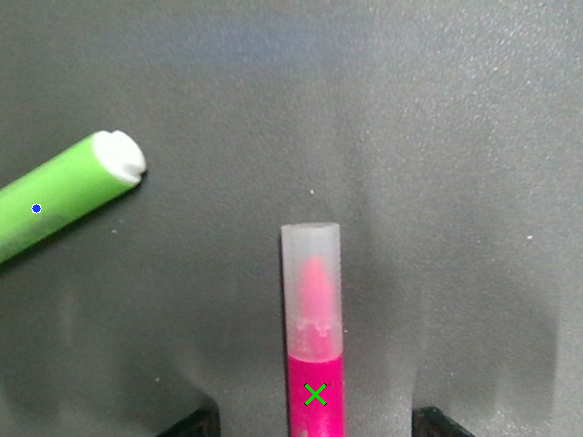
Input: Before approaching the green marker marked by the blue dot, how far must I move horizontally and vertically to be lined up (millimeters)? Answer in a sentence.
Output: Getting the TCP in line with the green marker marked by the blue dot takes 69mm left and 78mm up.
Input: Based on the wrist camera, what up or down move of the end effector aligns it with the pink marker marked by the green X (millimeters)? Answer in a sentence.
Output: In the gripper's frame, the pink marker marked by the green X sits relative to its pointing line, up or down, at 27mm up.
